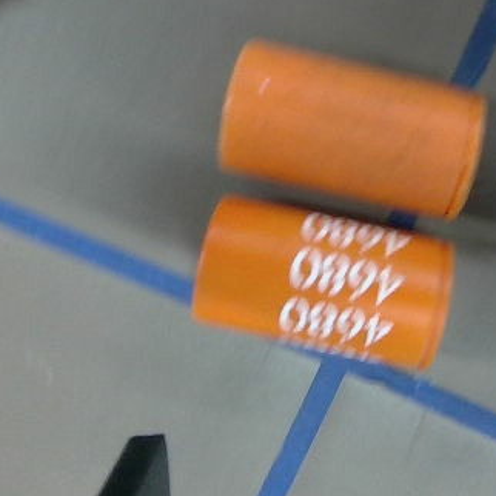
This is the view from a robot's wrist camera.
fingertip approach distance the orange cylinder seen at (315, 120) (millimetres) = 74
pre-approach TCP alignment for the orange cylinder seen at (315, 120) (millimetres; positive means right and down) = [-16, -72]
